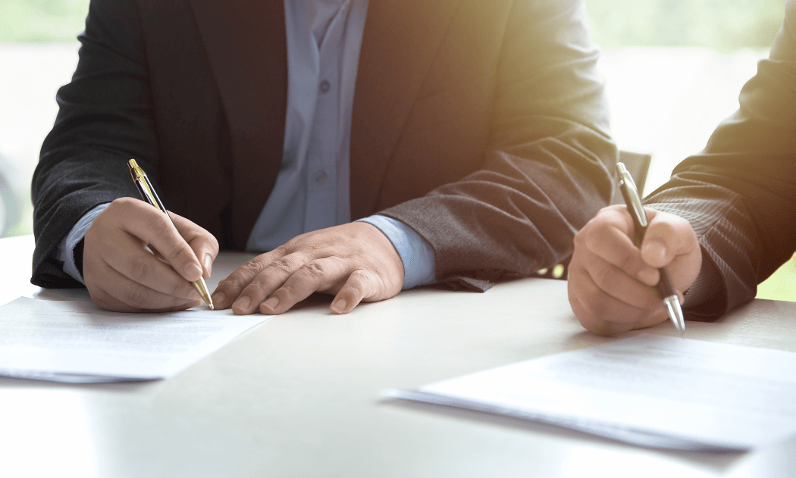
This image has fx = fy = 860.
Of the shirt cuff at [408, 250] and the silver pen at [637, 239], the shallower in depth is the silver pen.
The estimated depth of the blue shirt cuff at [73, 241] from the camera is 27.9 inches.
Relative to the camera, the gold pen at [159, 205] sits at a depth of 26.5 inches.
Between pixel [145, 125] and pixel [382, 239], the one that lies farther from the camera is pixel [145, 125].
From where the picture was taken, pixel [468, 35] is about 34.8 inches away.
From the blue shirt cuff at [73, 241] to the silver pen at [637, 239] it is 17.6 inches.
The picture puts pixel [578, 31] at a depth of 34.5 inches.
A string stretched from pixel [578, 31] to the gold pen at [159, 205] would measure 18.1 inches.
